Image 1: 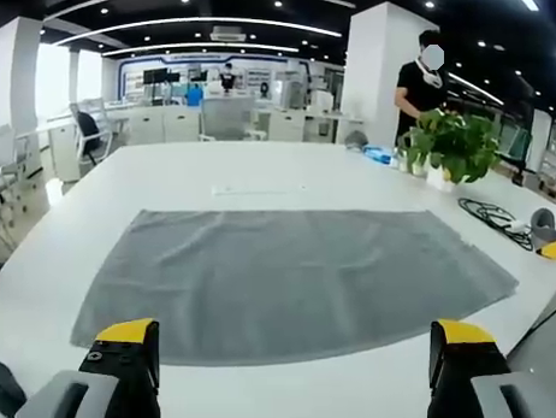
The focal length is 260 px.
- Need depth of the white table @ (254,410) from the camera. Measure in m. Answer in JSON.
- {"answer_m": 0.182}
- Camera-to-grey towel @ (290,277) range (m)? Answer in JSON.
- {"answer_m": 0.361}
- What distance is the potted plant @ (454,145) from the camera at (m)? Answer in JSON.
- {"answer_m": 0.675}
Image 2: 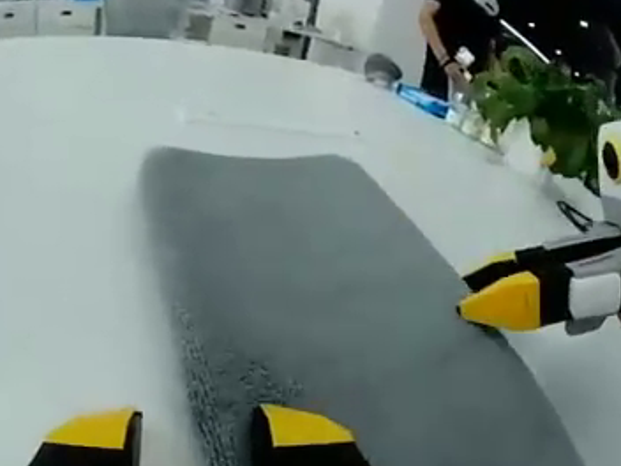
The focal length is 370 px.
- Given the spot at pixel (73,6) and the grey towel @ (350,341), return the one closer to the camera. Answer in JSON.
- {"answer": "grey towel @ (350,341)"}
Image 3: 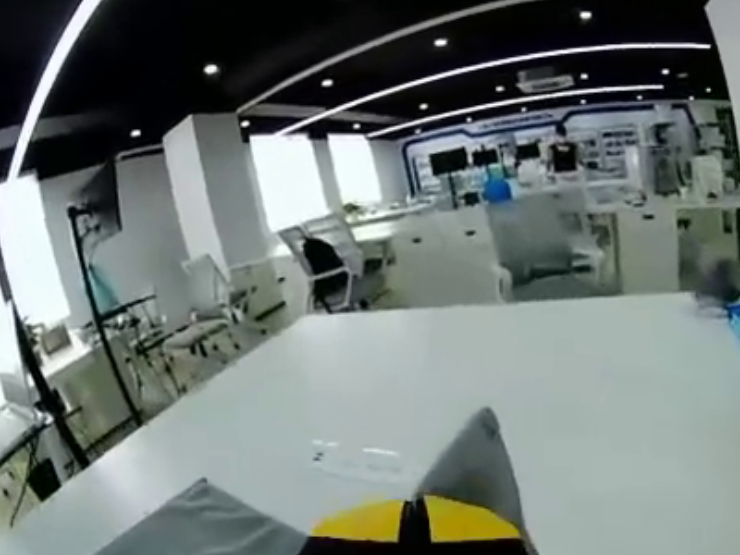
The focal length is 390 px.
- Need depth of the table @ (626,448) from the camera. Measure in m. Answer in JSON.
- {"answer_m": 0.352}
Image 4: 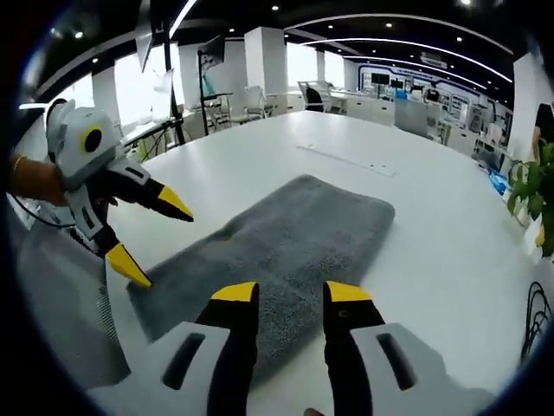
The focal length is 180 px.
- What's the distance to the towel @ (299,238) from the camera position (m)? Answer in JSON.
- {"answer_m": 0.226}
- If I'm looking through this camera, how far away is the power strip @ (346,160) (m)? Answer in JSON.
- {"answer_m": 0.443}
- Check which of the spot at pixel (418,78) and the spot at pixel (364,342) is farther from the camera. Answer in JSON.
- {"answer": "spot at pixel (418,78)"}
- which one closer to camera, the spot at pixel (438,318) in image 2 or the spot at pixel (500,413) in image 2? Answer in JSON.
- {"answer": "spot at pixel (500,413) in image 2"}
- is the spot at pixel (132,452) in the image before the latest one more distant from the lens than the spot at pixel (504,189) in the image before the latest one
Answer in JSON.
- {"answer": false}
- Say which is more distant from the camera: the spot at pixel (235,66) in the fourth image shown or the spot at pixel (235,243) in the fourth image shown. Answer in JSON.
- {"answer": "spot at pixel (235,66) in the fourth image shown"}
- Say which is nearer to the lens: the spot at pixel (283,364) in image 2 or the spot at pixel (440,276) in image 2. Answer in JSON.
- {"answer": "spot at pixel (283,364) in image 2"}
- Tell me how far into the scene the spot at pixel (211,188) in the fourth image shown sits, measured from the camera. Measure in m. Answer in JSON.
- {"answer_m": 0.364}
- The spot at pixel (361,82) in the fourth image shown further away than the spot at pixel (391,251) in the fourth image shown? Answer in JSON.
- {"answer": true}
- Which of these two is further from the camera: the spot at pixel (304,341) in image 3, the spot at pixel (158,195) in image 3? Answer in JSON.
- {"answer": "spot at pixel (158,195) in image 3"}
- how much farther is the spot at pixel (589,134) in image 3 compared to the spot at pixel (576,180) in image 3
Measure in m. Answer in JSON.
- {"answer_m": 2.334}
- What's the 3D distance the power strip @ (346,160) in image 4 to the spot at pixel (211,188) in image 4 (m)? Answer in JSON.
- {"answer_m": 0.331}
